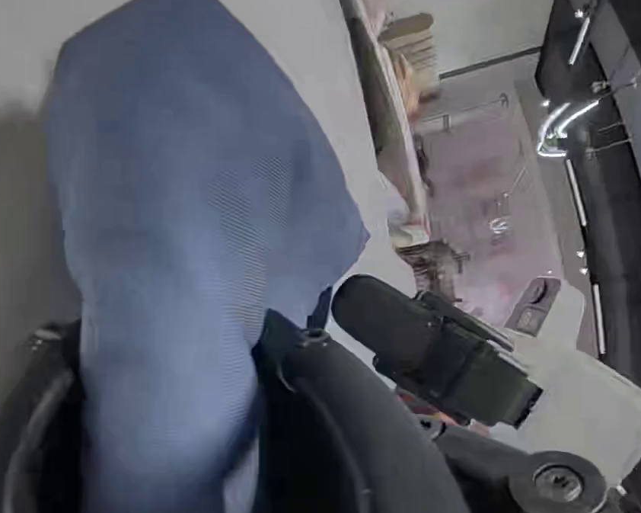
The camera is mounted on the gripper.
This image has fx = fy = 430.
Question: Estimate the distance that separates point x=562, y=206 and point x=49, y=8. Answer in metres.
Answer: 7.07 m

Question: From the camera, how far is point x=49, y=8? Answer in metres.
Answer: 0.12 m

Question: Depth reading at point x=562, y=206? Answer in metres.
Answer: 6.08 m

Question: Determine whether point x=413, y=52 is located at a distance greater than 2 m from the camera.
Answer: Yes

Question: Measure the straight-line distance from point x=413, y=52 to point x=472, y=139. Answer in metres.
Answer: 3.04 m

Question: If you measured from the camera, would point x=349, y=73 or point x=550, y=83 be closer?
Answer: Point x=349, y=73

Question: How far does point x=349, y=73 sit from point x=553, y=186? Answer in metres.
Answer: 6.38 m

